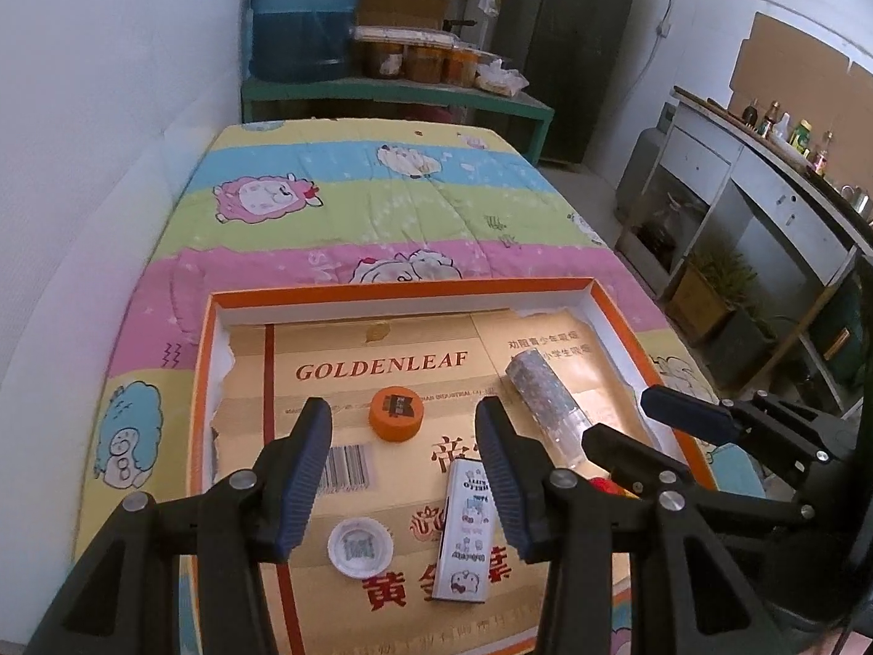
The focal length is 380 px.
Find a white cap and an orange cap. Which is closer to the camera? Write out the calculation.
White cap: at (360, 544), depth: about 15.4 cm
Orange cap: at (395, 407), depth: about 20.1 cm
Depths: 15.4 < 20.1
Closer to the camera: white cap
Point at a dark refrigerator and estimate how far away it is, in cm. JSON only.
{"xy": [541, 45], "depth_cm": 147.9}
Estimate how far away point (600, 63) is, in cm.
156.7
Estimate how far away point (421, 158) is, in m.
0.50
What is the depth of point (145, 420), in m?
0.18
